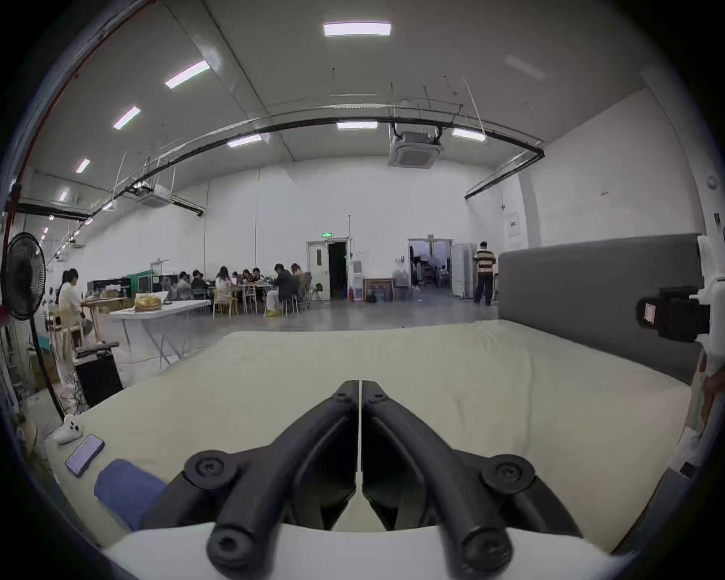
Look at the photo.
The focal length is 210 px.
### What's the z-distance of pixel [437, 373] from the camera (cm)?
71.0 centimeters

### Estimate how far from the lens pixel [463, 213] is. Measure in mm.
7320 millimeters

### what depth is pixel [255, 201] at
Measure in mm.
7018 millimeters

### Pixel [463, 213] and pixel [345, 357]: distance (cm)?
819.5 centimeters

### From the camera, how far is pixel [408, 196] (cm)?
723.2 centimeters

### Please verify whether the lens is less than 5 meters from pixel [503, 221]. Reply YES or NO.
NO

